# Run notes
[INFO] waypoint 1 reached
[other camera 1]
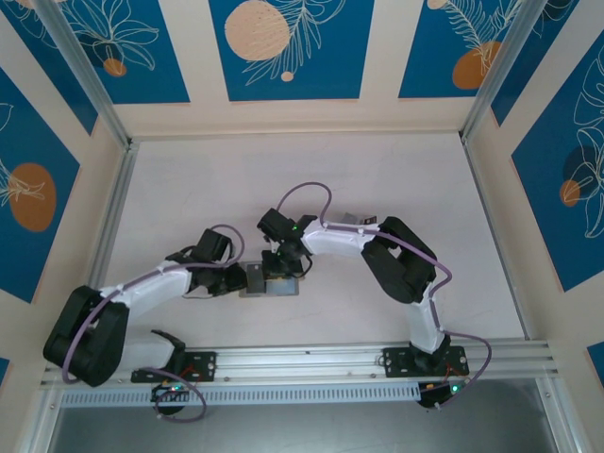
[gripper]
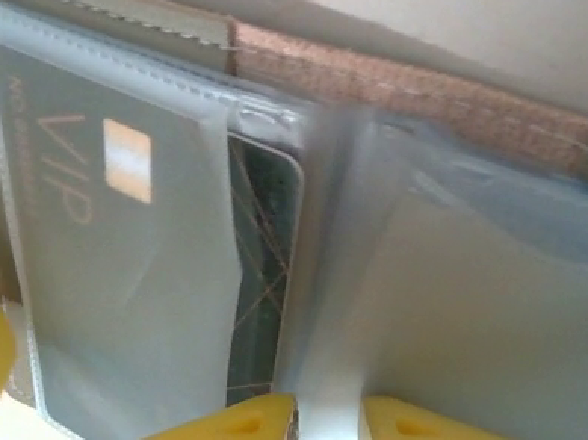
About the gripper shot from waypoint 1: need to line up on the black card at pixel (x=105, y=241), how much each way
Left by 3.7 cm and up by 2.3 cm
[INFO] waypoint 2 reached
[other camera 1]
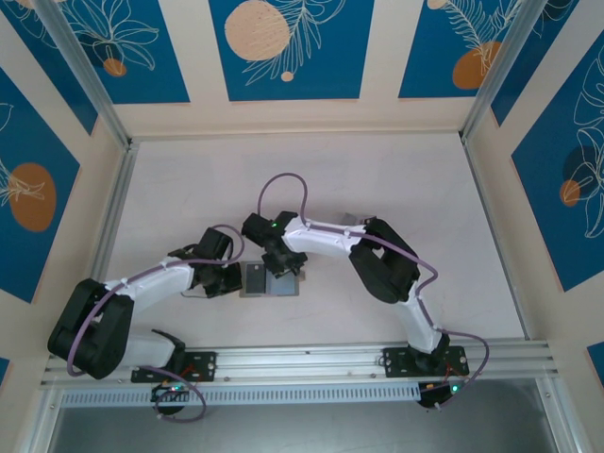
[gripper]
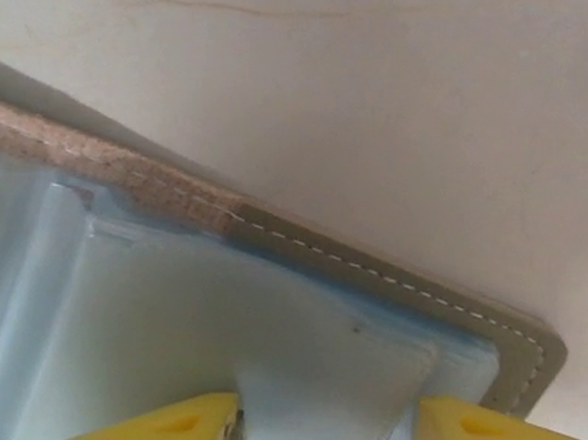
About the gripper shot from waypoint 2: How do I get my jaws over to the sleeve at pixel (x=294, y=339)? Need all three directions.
Left by 0.5 cm, up by 1.5 cm and forward by 0.2 cm
